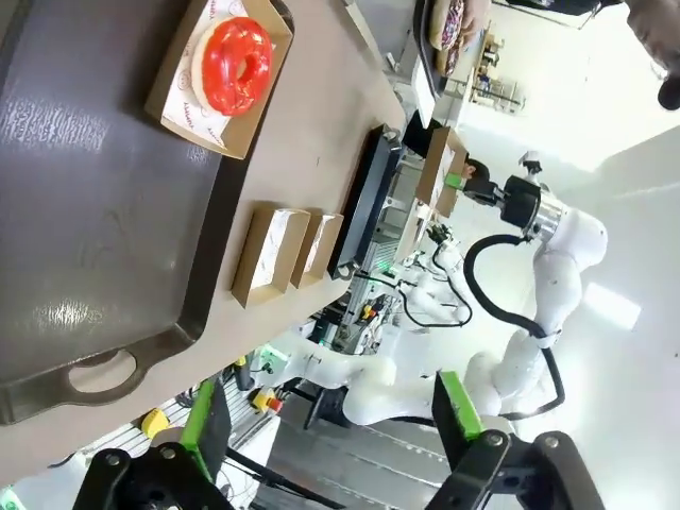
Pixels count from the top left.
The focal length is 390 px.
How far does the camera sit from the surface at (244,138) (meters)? That's 0.356 m.
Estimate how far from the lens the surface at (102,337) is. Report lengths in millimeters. I'd estimate 300 mm.
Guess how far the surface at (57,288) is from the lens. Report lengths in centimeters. 23.7 cm from the camera.
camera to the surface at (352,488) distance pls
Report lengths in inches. I'd say 153.4 in.
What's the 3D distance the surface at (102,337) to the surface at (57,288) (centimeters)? Estimated: 8.0 cm.
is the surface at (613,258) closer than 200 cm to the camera no
